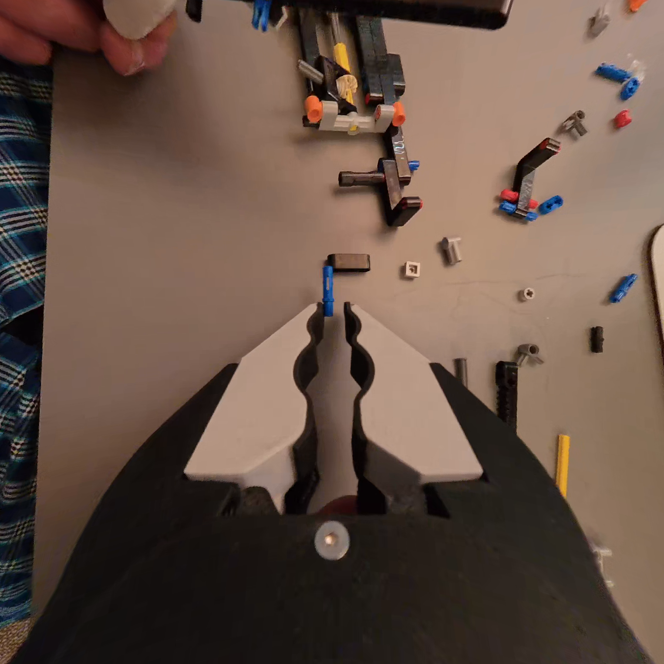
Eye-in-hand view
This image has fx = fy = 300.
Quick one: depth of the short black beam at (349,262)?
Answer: 0.157 m
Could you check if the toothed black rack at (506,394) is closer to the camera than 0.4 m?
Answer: Yes
